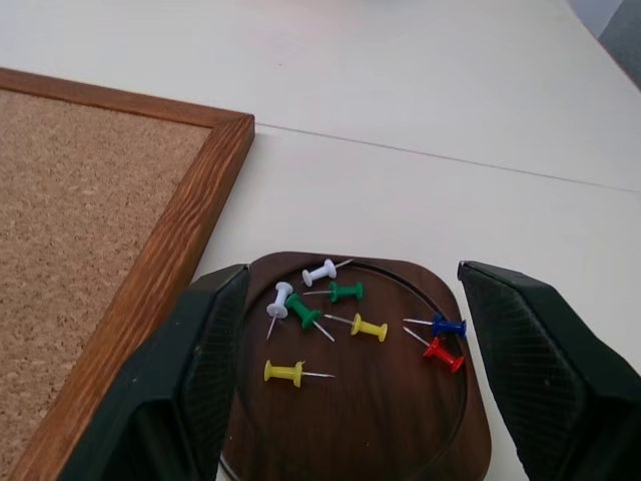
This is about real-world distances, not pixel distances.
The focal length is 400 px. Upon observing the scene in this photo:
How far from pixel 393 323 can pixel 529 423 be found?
9.4 centimetres

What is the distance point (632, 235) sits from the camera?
0.750 ft

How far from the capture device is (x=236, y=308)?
88 mm

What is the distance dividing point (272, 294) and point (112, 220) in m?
0.07

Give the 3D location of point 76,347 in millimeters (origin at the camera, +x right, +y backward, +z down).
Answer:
(-79, -129, 35)

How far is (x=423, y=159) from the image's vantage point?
0.25 metres

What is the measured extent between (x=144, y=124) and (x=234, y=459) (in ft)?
0.56

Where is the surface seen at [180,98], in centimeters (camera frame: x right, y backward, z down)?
(-8.7, -25.2, -9.2)

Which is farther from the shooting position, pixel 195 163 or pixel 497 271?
pixel 195 163

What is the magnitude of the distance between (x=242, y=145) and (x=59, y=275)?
106mm

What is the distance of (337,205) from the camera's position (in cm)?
21.2

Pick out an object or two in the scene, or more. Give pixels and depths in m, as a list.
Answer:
- dark brown tray (372,415): 0.140 m

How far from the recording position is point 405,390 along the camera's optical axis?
14.8 centimetres

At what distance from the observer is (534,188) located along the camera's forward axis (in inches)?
9.62

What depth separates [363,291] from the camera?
0.566 ft

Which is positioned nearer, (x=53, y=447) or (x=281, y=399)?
(x=53, y=447)

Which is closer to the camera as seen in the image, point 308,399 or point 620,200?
point 308,399

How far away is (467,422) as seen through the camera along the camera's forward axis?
14.1cm
